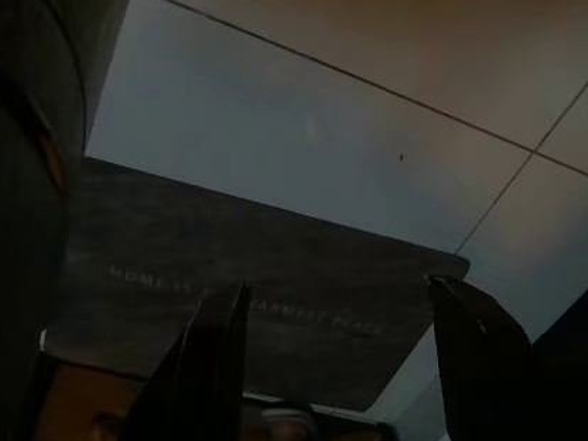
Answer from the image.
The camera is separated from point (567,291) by 30.9 in.
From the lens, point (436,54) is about 23.3 in away.
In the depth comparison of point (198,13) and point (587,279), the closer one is point (198,13).
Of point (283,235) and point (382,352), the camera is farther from point (382,352).
